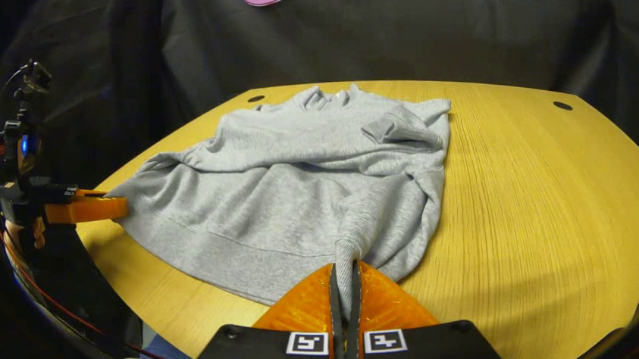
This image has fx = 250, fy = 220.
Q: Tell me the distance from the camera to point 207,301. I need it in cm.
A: 18.4
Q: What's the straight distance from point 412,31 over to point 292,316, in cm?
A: 73.8
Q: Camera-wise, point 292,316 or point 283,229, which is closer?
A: point 292,316
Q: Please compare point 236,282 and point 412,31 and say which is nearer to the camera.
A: point 236,282
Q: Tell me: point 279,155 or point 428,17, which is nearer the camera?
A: point 279,155
